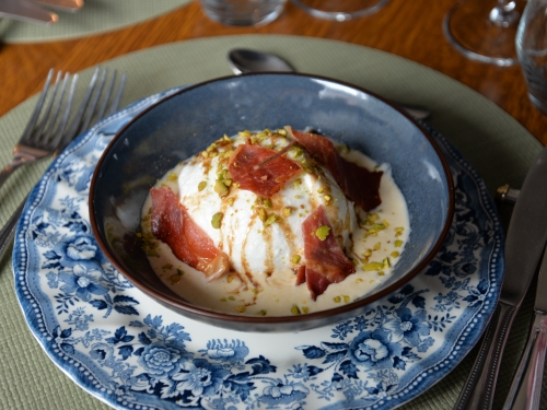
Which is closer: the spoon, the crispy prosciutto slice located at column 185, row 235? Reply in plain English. That's the crispy prosciutto slice.
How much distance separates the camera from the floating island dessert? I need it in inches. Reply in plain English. 16.6 in or so.
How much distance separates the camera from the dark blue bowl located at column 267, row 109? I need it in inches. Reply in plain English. 18.9 in from the camera.
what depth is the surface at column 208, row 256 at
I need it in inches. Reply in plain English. It's 16.9 in away.
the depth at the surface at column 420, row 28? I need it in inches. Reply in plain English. 23.3 in or so.
